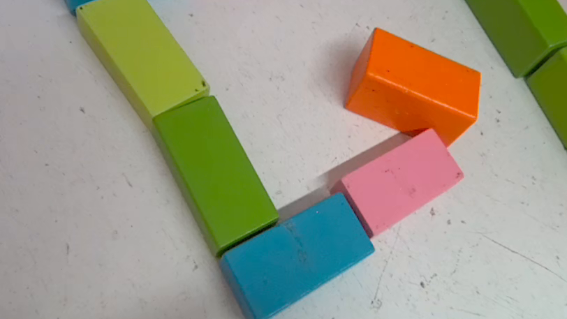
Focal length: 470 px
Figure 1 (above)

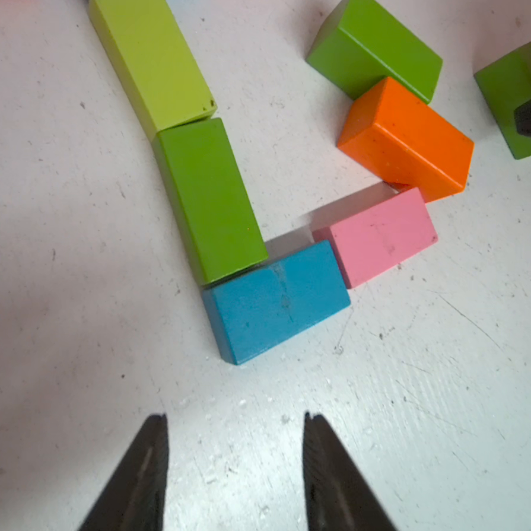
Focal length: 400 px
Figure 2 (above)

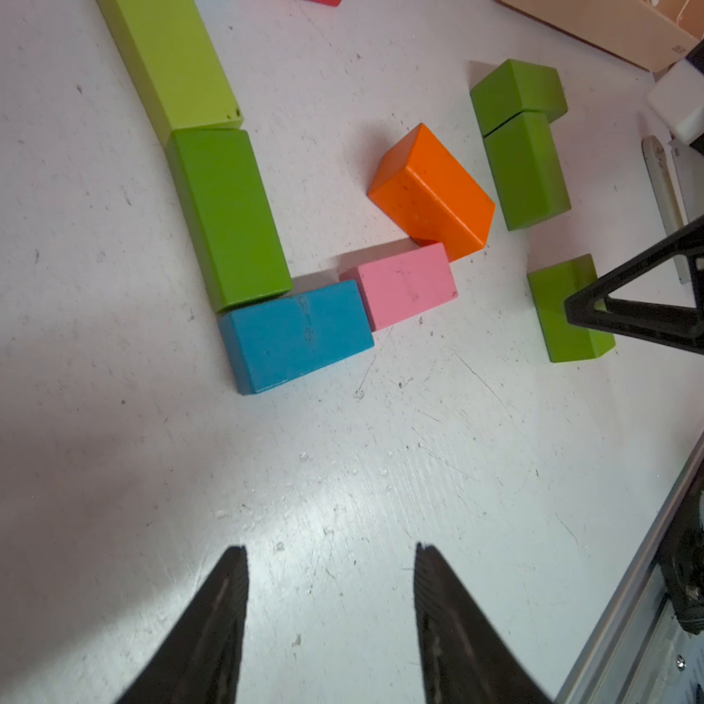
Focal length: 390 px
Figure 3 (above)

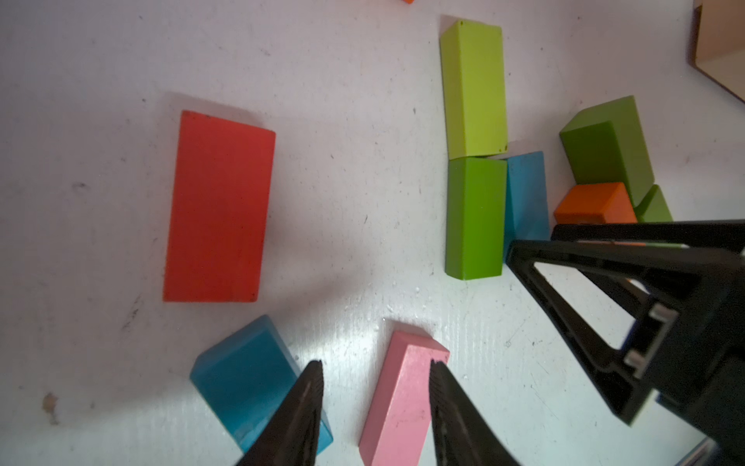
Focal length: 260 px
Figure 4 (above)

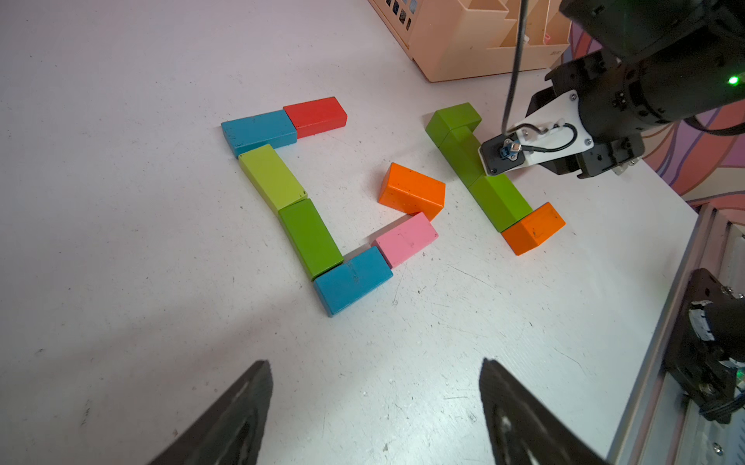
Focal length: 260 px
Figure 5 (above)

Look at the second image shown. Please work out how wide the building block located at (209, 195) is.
30 millimetres
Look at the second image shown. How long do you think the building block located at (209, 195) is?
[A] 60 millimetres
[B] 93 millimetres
[A]
